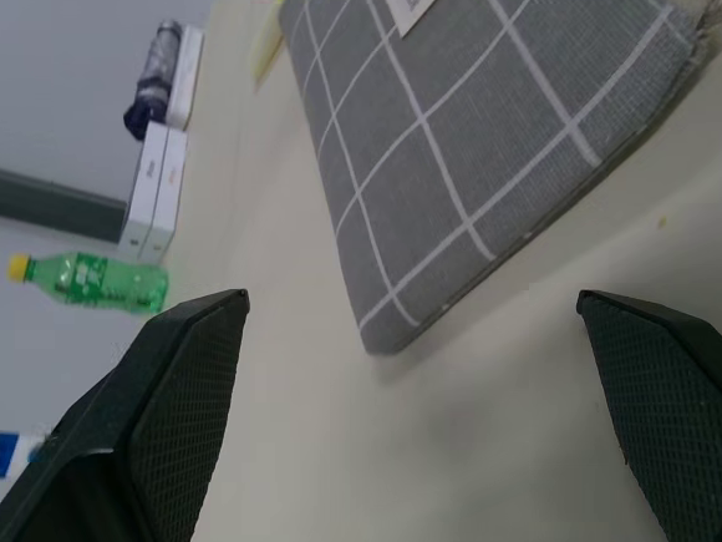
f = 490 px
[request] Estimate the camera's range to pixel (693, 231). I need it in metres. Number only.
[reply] 0.089
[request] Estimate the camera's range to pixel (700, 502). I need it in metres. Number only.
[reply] 0.067
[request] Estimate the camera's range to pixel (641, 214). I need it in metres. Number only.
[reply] 0.097
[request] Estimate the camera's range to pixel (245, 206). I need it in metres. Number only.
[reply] 0.360
